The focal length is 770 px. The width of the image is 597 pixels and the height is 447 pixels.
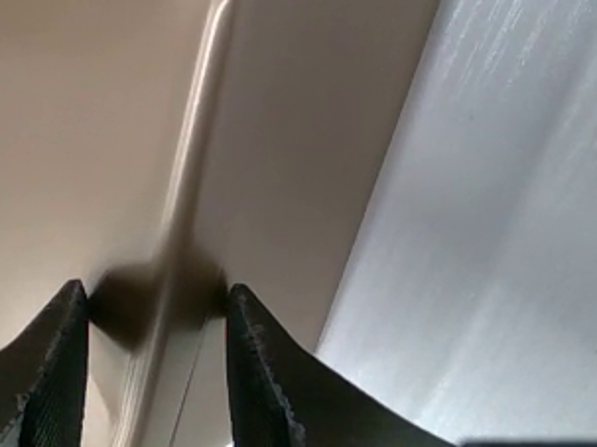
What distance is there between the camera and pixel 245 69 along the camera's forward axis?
4.82 inches

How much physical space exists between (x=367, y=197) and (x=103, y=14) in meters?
0.074

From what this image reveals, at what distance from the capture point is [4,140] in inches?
5.97

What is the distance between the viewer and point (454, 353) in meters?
0.174

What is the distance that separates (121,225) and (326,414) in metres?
0.060

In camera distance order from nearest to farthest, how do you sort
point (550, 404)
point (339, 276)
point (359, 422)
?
point (359, 422) → point (550, 404) → point (339, 276)

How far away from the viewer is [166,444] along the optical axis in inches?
6.16

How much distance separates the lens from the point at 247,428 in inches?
5.03

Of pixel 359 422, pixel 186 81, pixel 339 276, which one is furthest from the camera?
pixel 339 276

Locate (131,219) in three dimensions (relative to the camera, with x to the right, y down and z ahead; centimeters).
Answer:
(-3.0, -0.1, 13.4)

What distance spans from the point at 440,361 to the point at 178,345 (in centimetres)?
6.3

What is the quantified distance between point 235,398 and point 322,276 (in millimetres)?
42

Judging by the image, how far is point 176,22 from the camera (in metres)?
0.119

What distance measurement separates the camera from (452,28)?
0.158m

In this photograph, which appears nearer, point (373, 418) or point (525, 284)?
point (373, 418)

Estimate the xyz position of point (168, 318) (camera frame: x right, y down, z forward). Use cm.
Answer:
(-2.3, 1.7, 13.7)

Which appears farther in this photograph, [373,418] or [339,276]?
[339,276]

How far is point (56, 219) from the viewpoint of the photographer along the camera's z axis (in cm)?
14.6

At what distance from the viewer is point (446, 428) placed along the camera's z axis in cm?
17.8

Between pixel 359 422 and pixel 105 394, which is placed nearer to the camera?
pixel 359 422

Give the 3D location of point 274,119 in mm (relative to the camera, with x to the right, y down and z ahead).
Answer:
(-4, -18, 134)

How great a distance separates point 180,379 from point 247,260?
2.6 cm
